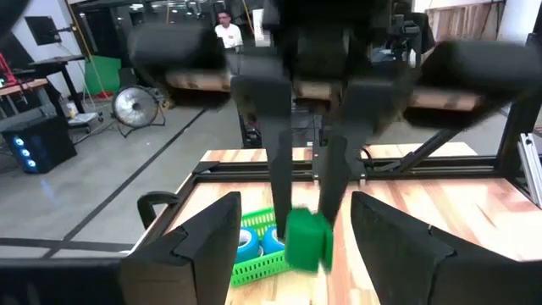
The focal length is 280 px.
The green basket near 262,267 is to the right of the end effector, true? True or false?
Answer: false
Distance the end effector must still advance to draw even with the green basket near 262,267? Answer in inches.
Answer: 9.4 in
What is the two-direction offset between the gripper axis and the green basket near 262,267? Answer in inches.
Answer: left: 1.0 in and down: 9.8 in
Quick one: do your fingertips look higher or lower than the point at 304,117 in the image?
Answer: lower
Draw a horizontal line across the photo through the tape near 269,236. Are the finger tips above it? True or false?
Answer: true
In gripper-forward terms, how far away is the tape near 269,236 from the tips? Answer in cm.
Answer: 28.4 cm
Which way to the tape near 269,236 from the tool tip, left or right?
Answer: left
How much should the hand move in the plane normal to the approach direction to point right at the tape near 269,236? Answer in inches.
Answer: left: 0.6 in and down: 8.9 in
